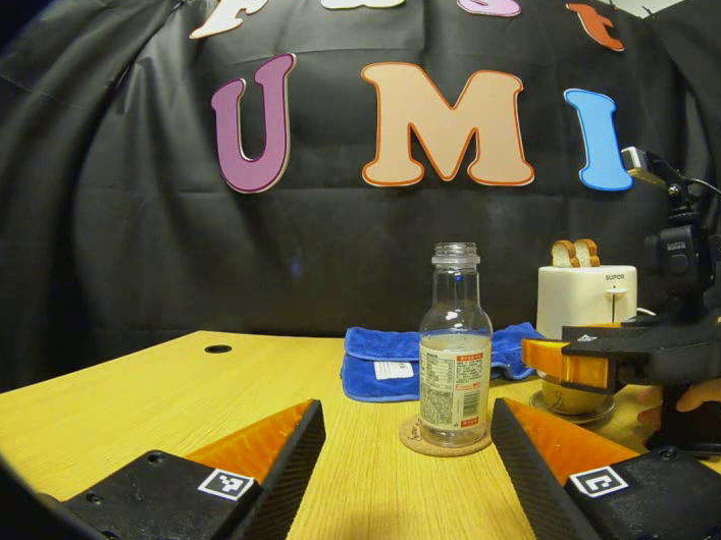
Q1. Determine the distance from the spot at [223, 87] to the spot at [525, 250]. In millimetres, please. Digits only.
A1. 817

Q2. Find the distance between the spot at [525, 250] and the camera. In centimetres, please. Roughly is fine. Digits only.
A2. 60

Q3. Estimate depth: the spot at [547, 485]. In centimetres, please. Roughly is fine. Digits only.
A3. 6

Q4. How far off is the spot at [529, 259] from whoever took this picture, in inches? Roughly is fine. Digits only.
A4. 24

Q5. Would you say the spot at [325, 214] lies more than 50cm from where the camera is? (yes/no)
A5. yes

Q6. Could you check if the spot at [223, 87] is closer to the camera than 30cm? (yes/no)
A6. no

